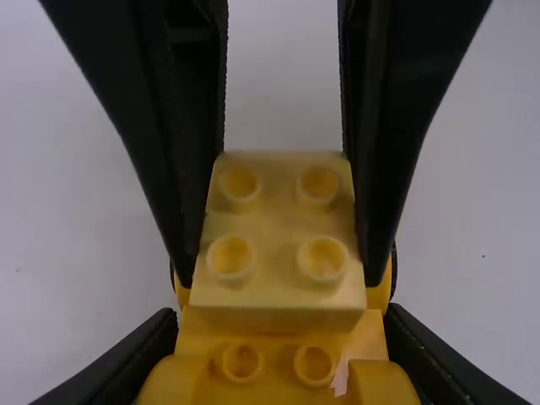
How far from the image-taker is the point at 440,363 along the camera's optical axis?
0.06m

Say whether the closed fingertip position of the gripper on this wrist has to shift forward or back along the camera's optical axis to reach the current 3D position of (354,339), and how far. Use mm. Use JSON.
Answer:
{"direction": "back", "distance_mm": 19}

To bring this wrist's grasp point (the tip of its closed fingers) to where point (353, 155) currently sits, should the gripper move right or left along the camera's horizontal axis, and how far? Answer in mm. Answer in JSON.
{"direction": "right", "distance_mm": 18}

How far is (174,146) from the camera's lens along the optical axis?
0.190 ft

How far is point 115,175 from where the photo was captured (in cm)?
13.9

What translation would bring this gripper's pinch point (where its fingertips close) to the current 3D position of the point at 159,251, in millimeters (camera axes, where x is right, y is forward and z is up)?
(-43, 23, 18)

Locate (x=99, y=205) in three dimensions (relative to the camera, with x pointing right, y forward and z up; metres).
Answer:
(-0.071, 0.130, 0.000)

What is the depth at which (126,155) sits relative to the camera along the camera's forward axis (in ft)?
0.48

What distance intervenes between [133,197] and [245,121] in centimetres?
6.2

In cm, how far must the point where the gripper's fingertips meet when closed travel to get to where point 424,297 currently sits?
5.0

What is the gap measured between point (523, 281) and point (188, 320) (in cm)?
10.9

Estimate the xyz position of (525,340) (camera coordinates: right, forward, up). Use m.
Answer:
(0.076, 0.099, -0.041)

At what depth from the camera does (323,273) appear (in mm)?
68

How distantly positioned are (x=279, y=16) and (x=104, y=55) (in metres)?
0.20

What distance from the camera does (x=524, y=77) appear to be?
0.18m

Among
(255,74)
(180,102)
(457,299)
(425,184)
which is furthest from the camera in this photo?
(255,74)

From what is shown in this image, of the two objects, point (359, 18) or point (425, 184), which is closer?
point (359, 18)

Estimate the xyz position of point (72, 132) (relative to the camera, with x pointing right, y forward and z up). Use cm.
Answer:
(-9.7, 15.5, 3.5)

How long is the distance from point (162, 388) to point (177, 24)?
8.1 centimetres

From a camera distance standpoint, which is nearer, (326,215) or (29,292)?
(326,215)

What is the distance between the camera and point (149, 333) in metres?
0.07

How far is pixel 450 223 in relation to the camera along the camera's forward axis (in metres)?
0.12

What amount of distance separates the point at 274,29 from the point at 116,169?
13.7cm

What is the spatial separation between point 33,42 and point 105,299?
7.45 inches

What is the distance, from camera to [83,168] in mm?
142

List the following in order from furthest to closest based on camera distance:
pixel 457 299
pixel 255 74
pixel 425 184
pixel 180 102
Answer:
1. pixel 255 74
2. pixel 425 184
3. pixel 457 299
4. pixel 180 102

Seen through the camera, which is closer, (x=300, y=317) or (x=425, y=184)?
(x=300, y=317)
